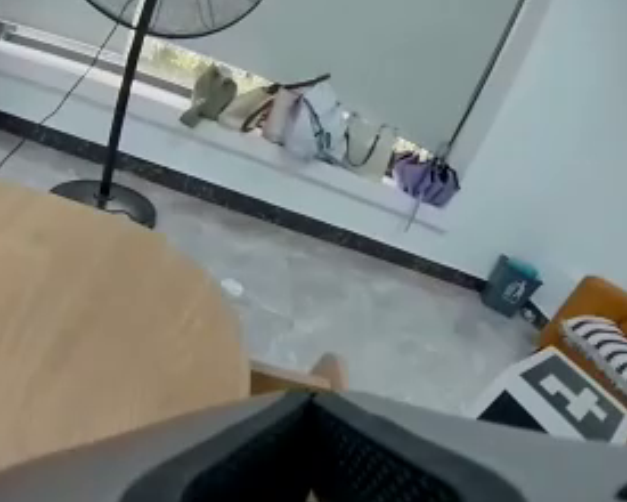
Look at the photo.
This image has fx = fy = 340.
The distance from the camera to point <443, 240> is 6.2 feet.
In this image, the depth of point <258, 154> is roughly 5.0 feet.
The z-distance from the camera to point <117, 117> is 3.4 feet.
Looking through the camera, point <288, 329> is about 3.6 feet away.
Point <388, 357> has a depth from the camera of 3.9 feet.
